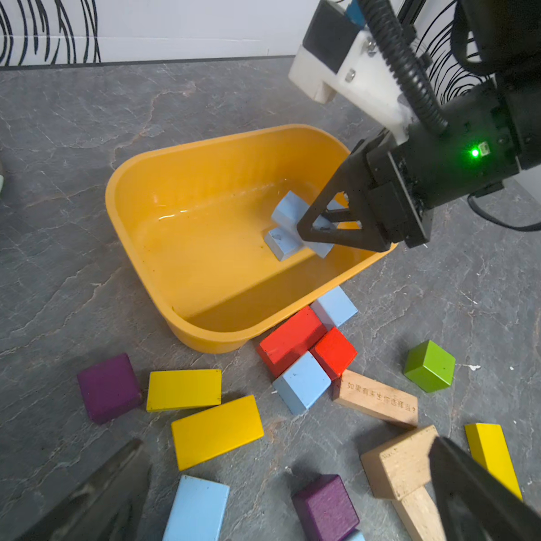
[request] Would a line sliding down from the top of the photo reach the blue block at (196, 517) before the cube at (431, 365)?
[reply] no
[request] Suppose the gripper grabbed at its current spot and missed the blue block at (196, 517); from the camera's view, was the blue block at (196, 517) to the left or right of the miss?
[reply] left
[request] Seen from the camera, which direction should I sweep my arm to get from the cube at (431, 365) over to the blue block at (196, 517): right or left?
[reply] left
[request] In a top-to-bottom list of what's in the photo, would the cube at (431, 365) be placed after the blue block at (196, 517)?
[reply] no
